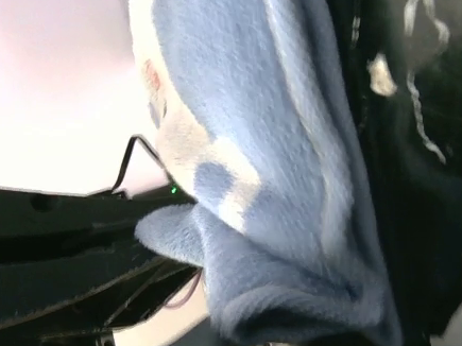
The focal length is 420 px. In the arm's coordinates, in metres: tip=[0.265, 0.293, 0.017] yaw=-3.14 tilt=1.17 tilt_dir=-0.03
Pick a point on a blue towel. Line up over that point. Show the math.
Blue towel: pixel (235, 39)
Going straight down, the gripper lands at: (300, 268)
Error right in the image: about 0.000 m
Error up in the image: about 0.086 m
Image right, in the arm's axes = (cos(yaw), sin(yaw)) = (cos(-3.14), sin(-3.14)) = (-1.000, -0.002)
Image up, in the arm's axes = (-sin(yaw), cos(yaw)) = (0.002, -1.000)
Move = error right * image right + error up * image up = 0.000 * (-1.000, -0.002) + 0.086 * (0.002, -1.000) = (0.000, -0.086) m
Target = tip + move = (0.265, 0.293) + (0.000, -0.086) = (0.265, 0.207) m
Distance to move = sqrt(0.000^2 + (-0.086)^2) = 0.086 m
Already lined up (within 0.02 m)? 0.086 >= 0.02, so no
